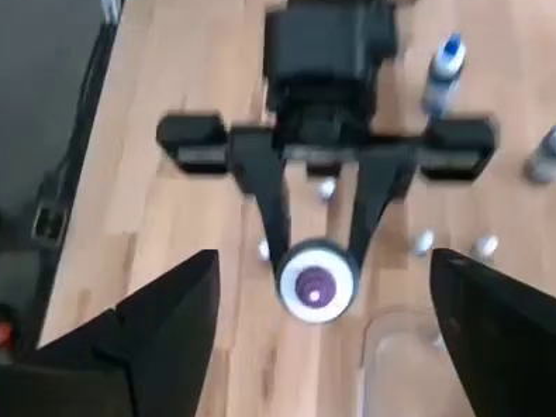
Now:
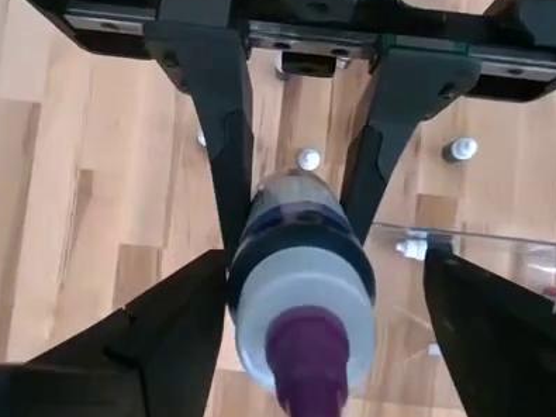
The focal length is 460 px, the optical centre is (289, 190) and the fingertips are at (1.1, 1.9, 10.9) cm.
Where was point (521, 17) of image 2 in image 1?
[437, 132]
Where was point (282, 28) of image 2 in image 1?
[302, 148]
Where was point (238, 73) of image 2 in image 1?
[279, 175]
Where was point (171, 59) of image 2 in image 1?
[240, 168]
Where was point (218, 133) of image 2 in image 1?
[270, 210]
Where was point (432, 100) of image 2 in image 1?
[394, 182]
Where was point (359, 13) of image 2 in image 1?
[343, 137]
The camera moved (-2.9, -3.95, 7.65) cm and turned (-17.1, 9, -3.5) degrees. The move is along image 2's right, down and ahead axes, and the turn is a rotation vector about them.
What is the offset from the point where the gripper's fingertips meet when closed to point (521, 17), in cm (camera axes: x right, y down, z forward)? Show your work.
Match in image 1: (437, 132)
Lens distortion: small
Corrected for the turn = (437, 132) rotated by (17.1, -9, 3.5) degrees = (377, -5)
Disparity in x = 377 - 521 = -144 px
Pixels from centre = 377 - 289 = 88 px
Depth = (focal length · move right - pixels from centre · move ahead) / disparity = (460 · (-2.9) - 88 · 7.65) / (-144) = (-1334 - 673.2) / (-144) = -2007.2 / (-144) = 13.9 cm
Right of the camera = (x - centre x) · depth / focal length = (521 - 289) · 13.9 / 460 = 7.0 cm
Down from the camera = (y - centre y) · depth / focal length = (17 - 190) · 13.9 / 460 = -5.2 cm
From the fingertips = (right, down, depth) - fingertips = (7.0, -5.2, 13.9) - (1.1, 1.9, 10.9) = (5.9, -7.1, 3.0) cm
Between the fingers? no
